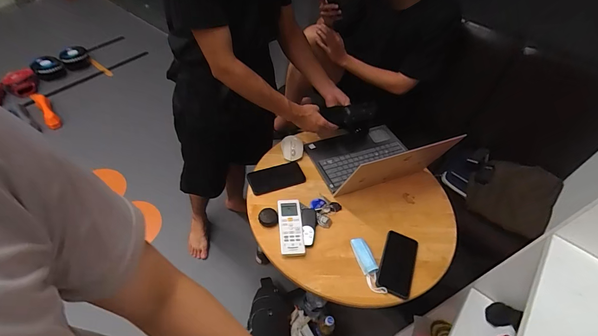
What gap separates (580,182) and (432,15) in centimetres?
98.9

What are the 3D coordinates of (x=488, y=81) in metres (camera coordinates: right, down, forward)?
(0.793, -0.366, 1.399)

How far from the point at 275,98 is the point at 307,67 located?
0.326 metres

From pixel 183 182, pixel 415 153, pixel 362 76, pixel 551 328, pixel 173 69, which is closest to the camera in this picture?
pixel 551 328

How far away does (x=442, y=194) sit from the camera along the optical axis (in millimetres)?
990

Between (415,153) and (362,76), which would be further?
(362,76)

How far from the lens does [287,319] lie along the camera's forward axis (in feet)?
4.434

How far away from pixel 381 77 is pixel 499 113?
1.848ft

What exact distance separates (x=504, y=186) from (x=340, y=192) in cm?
93.3

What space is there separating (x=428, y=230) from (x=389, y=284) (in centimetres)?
22.7

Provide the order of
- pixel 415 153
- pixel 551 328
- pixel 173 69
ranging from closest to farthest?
pixel 551 328
pixel 415 153
pixel 173 69

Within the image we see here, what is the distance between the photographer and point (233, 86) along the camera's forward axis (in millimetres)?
847

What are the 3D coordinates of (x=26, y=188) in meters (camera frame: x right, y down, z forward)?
(-0.172, 0.013, 0.189)

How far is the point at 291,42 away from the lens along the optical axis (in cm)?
105.2

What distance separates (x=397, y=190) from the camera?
0.986 m

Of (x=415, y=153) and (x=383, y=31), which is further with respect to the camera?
(x=383, y=31)

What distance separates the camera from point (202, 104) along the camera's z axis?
1.087 m

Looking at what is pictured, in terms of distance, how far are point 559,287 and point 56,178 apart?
820 mm

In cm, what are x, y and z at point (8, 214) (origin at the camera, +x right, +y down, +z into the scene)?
(-17.3, 2.8, 17.8)

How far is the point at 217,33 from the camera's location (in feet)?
2.480

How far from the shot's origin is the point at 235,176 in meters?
1.630

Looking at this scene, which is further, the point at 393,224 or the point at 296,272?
the point at 393,224

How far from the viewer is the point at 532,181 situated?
1.453 metres
